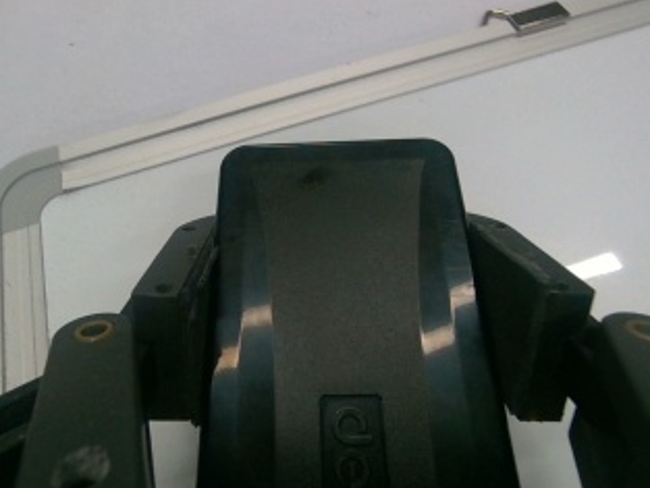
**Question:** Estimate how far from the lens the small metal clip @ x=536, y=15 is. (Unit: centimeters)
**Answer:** Around 15.1cm.

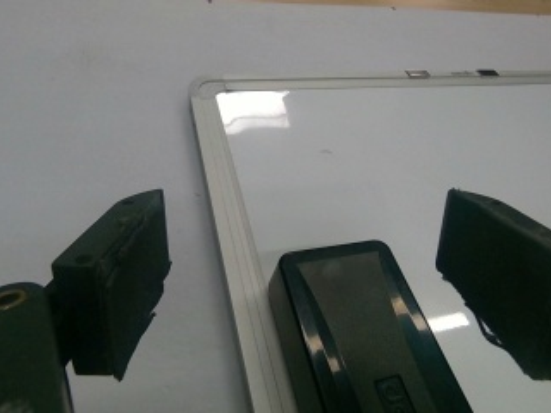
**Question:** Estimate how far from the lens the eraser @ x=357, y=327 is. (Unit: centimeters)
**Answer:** Around 13.2cm.

